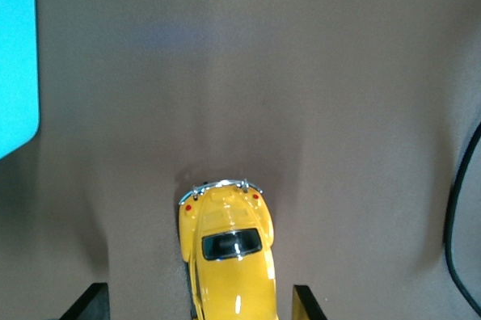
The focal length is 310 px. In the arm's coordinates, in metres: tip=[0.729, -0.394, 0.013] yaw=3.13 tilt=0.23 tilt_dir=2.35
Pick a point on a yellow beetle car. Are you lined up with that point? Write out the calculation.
Yellow beetle car: at (226, 233)
Going straight down, the gripper lands at: (203, 292)
Error right in the picture ≈ 0.010 m
Error up in the picture ≈ 0.040 m
Picture right, in the arm's axes = (cos(yaw), sin(yaw)) = (cos(3.13), sin(3.13)) = (-1.000, 0.012)
Picture up, in the arm's axes = (-sin(yaw), cos(yaw)) = (-0.012, -1.000)
Move = error right × picture right + error up × picture up = 0.010 × (-1.000, 0.012) + 0.040 × (-0.012, -1.000) = (-0.010, -0.040) m
Target = tip + move = (0.729, -0.394) + (-0.010, -0.040) = (0.719, -0.434) m
Distance to move = √((-0.010)² + (-0.040)²) = 0.041 m
Lined up (within 0.02 m)? 0.041 ≥ 0.02, so no
